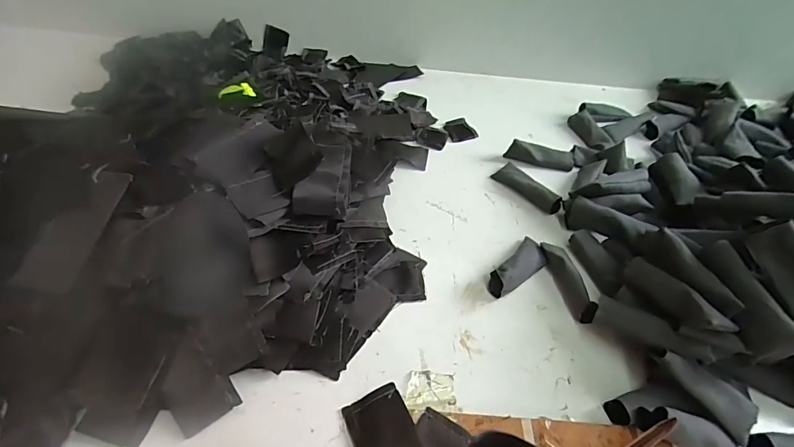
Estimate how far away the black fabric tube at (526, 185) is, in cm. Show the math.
Opposite edges: (499, 169), (560, 208)
Real size ~ 10.6 cm
Size in pixels = sqrt((560 - 499)**2 + (208 - 169)**2) = 72 px
Focal length ~ 420 px
Depth = focal length * real size / size in pixels = 420 * 10.6 / 72 = 61.8 cm
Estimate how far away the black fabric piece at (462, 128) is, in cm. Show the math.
Opposite edges: (443, 127), (478, 137)
Real size ~ 6.2 cm
Size in pixels = sqrt((478 - 443)**2 + (137 - 127)**2) = 36 px
Depth = focal length * real size / size in pixels = 420 * 6.2 / 36 = 72.3 cm
